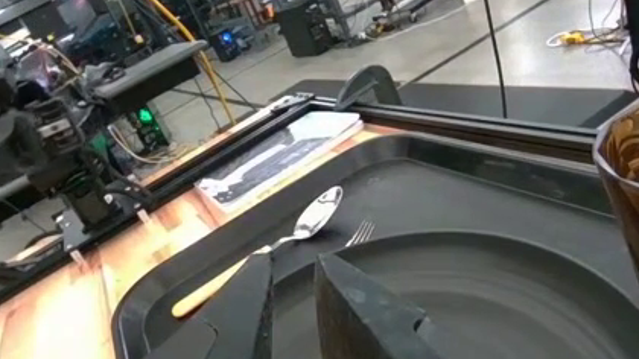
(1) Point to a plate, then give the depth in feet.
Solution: (499, 321), 1.0 feet
